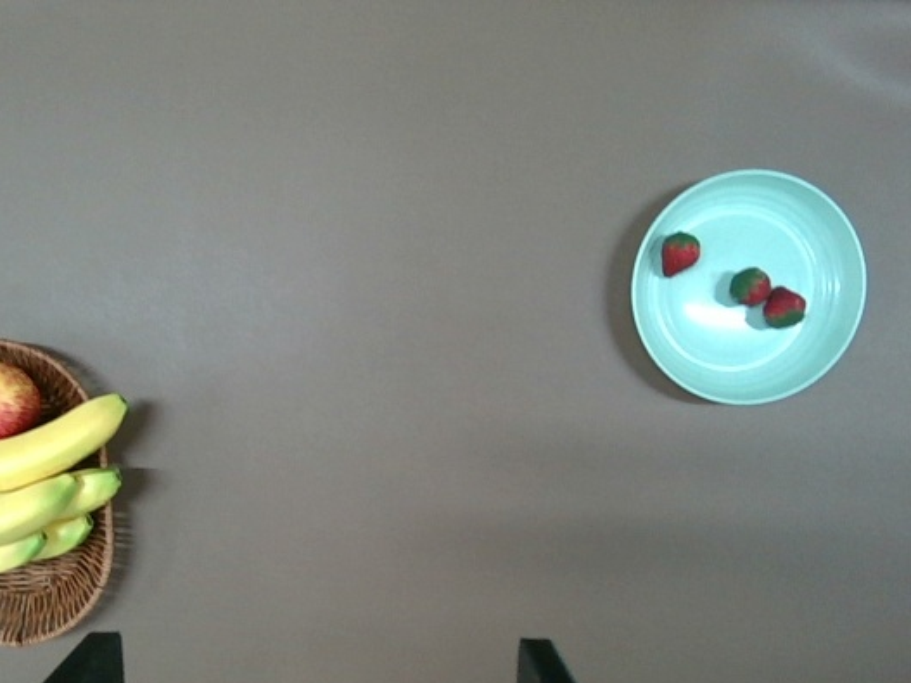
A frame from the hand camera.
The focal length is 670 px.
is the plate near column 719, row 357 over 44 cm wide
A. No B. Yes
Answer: A
